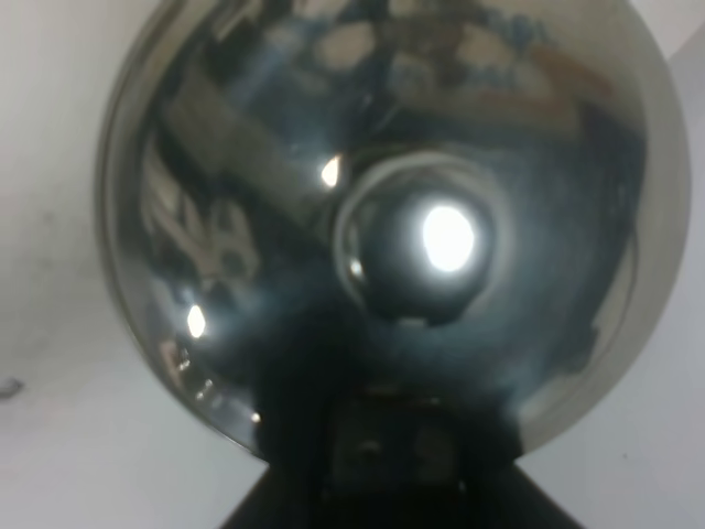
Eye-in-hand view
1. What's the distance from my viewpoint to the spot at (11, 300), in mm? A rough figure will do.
222
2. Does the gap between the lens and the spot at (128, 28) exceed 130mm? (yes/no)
yes
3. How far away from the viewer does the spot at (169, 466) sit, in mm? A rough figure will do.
351
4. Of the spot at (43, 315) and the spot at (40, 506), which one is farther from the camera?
spot at (40, 506)
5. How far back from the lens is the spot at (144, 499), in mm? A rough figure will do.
360
